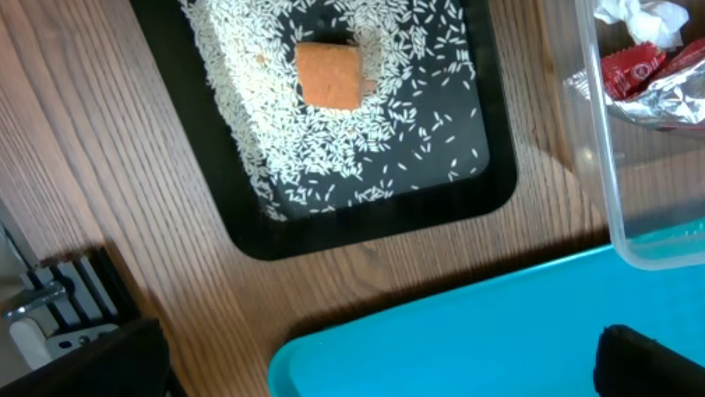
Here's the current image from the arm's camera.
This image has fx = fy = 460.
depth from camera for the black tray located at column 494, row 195 28.5 cm
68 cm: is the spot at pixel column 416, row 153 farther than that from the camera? no
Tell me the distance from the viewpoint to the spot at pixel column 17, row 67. 31.6 cm
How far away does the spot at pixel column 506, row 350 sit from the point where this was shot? 35.8 cm
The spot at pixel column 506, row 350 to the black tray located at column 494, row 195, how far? 14.7 cm
